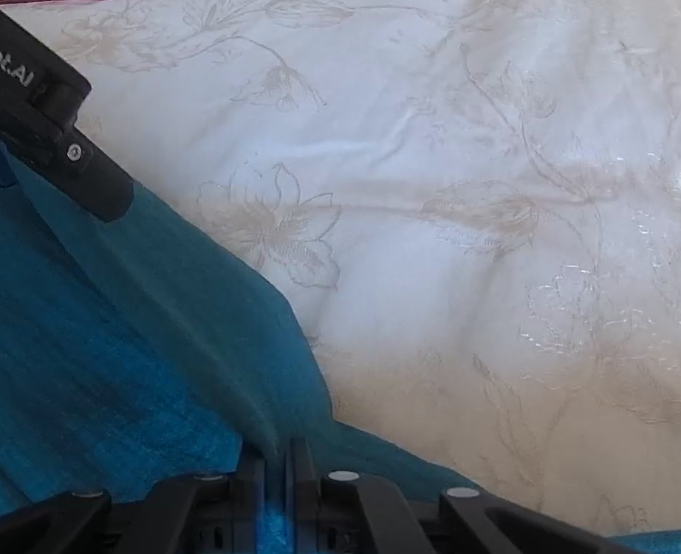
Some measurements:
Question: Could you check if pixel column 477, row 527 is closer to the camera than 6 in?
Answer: yes

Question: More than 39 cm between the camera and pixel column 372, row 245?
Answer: no

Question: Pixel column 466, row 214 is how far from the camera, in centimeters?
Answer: 25.7 cm

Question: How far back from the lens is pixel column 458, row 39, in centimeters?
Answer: 34.1 cm

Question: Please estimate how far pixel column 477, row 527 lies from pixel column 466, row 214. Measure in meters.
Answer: 0.196 m

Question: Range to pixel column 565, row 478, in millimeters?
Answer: 192 mm

